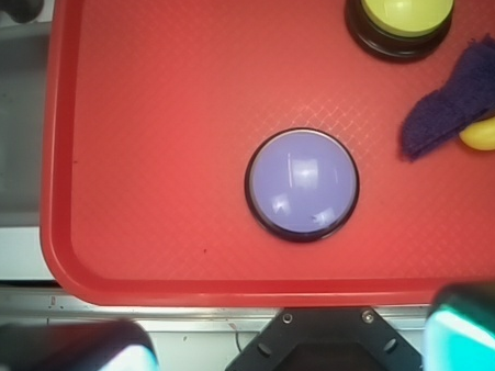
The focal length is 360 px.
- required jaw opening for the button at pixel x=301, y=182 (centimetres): 8
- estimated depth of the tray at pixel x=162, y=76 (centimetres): 29
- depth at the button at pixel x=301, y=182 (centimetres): 25
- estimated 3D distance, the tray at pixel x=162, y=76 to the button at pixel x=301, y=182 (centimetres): 15
